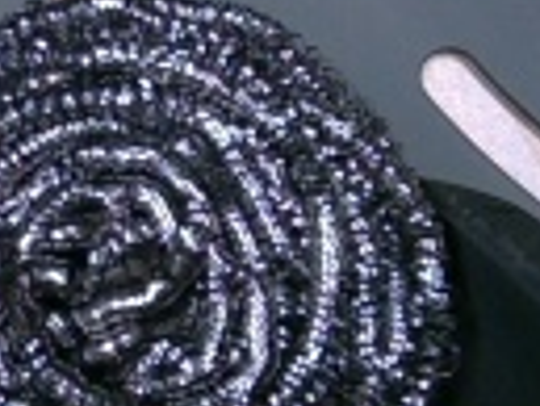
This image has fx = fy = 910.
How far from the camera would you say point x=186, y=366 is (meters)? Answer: 0.070
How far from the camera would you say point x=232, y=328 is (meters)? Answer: 0.071
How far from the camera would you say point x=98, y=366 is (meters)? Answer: 0.069
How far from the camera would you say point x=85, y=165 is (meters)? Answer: 0.070
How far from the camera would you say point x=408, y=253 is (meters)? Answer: 0.078
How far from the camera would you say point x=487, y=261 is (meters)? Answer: 0.086
